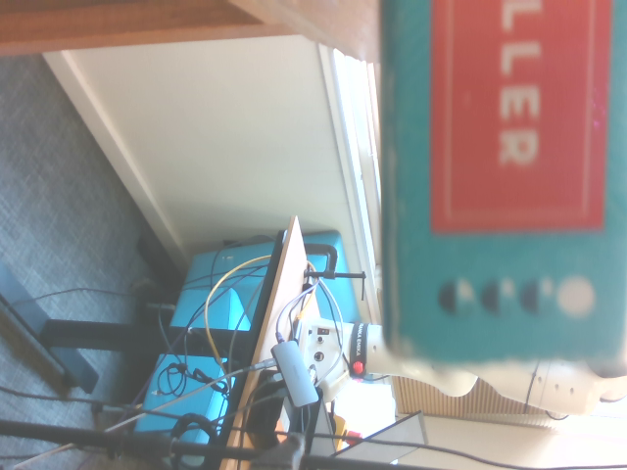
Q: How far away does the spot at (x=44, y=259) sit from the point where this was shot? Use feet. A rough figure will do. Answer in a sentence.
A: That's 5 feet.
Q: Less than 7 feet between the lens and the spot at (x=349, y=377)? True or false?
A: True.
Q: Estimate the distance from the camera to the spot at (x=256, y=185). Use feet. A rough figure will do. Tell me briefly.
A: Roughly 7 feet.
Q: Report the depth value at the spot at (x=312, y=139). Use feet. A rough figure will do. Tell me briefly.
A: 6 feet.
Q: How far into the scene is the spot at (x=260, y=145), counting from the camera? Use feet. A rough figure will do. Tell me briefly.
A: Depth: 6 feet.
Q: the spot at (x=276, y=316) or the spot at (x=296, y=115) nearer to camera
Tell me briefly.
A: Going with the spot at (x=276, y=316).
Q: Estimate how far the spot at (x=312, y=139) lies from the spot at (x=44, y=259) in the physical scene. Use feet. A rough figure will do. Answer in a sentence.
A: That's roughly 3 feet.
